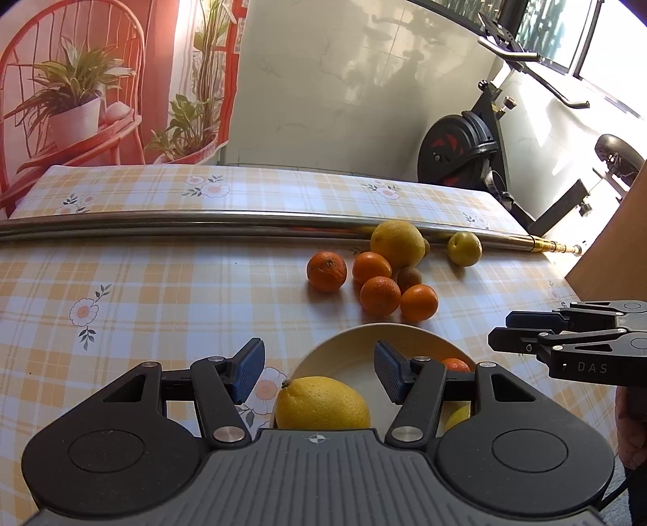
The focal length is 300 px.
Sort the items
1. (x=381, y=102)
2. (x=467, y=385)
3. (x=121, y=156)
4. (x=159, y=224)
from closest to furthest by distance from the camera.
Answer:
(x=467, y=385)
(x=159, y=224)
(x=121, y=156)
(x=381, y=102)

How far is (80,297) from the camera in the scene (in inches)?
8.50

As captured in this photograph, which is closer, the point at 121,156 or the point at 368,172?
the point at 121,156

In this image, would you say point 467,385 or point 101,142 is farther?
point 101,142

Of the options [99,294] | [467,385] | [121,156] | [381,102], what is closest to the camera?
[467,385]

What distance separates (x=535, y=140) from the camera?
992mm

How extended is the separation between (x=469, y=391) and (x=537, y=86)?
4.996 ft

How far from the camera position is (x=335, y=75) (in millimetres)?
1144

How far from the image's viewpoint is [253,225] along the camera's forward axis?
30.8 centimetres

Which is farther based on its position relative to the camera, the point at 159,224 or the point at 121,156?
the point at 121,156

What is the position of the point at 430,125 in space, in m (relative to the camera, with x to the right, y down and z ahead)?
(0.601, -0.795, 1.409)

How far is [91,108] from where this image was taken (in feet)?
1.430

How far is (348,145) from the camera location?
1.430m

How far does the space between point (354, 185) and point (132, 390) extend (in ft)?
1.454

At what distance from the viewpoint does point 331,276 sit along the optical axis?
0.276 metres

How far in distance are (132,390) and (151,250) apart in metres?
0.238

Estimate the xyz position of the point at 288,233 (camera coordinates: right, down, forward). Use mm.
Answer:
(-31, -43, 322)

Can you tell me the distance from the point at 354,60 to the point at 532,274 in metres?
1.193

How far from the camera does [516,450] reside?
47 millimetres

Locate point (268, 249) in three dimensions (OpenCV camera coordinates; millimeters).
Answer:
(-52, -26, 317)

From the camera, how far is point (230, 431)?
0.061m

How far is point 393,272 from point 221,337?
184 millimetres

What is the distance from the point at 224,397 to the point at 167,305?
0.642 feet
